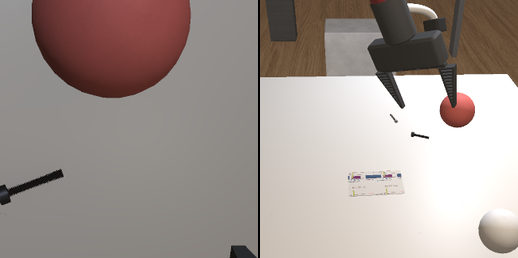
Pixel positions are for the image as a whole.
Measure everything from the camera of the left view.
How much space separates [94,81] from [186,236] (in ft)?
0.458

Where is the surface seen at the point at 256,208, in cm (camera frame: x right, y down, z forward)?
(9.1, 5.7, 24.5)

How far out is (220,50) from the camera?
0.210m

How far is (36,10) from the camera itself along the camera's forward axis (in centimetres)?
12.8

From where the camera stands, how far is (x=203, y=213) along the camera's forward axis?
22.7cm

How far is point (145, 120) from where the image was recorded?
0.651ft

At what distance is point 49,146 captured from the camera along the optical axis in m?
0.179

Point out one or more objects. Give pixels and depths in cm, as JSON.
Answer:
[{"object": "ball", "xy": [111, 32], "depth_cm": 11.6}, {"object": "bolt", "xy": [23, 187], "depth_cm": 17.1}]

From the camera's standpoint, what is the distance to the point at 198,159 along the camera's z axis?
21.8cm

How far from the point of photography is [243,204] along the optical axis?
9.43 inches

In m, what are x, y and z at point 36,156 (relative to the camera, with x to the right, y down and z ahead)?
(-0.049, 0.014, 0.177)

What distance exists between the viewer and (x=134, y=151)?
19.9 cm
